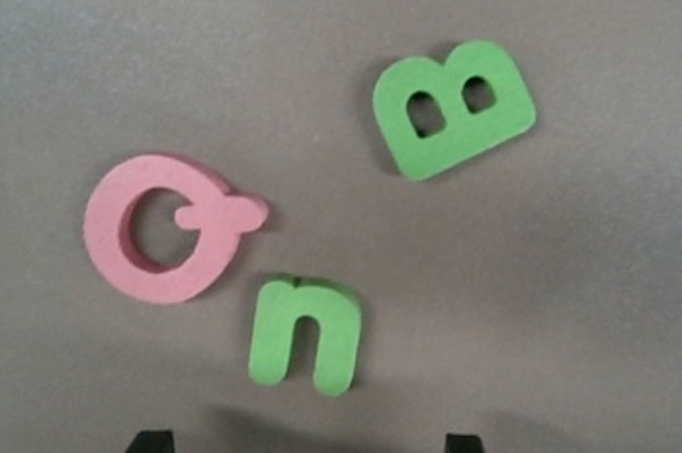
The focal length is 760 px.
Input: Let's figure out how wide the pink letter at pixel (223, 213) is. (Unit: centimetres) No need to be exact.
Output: 3 cm
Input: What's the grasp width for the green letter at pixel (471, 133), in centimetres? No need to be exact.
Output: 3 cm
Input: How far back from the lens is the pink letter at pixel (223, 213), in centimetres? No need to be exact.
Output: 16 cm
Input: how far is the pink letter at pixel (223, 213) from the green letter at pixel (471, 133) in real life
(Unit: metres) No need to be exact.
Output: 0.06 m
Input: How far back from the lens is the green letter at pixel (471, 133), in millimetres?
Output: 159 mm
